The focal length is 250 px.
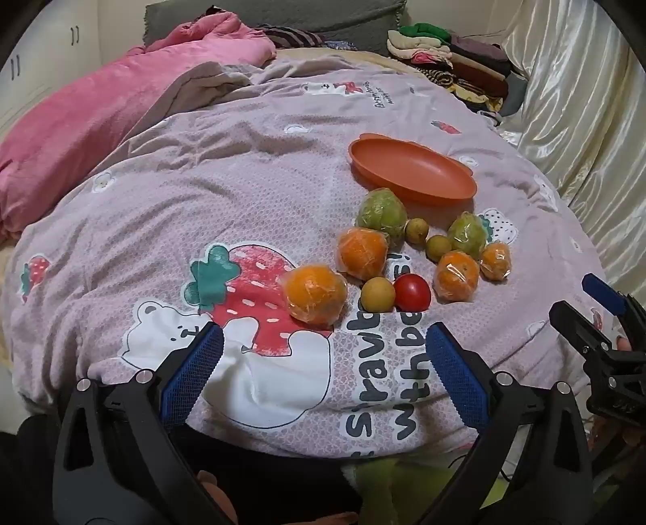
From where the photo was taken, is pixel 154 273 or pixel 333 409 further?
pixel 154 273

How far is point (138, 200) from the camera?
0.630ft

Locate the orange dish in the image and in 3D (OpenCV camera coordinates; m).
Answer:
(411,170), at (0.112, -0.112, 0.287)

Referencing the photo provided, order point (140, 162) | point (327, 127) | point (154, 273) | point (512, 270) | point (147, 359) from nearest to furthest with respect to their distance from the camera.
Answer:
point (147, 359)
point (154, 273)
point (512, 270)
point (140, 162)
point (327, 127)

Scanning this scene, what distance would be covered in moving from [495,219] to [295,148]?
264 millimetres

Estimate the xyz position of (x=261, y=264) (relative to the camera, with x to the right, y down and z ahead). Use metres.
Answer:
(-0.046, 0.005, 0.184)

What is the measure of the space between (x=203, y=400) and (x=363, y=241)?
0.476 ft

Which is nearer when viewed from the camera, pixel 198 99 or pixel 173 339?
pixel 173 339

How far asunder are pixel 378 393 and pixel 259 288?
0.349ft

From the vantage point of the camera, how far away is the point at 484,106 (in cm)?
124.0

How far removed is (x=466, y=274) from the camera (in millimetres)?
179

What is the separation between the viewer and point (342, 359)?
0.144m

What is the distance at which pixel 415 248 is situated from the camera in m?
0.225

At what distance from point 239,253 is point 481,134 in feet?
1.927

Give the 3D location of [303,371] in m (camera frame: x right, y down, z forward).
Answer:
(-0.011, 0.063, 0.128)

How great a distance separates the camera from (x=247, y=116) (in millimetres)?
301

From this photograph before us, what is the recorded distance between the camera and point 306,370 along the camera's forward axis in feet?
0.424

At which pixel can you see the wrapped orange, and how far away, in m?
(315,293), 0.148 m

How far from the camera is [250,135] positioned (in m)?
0.273
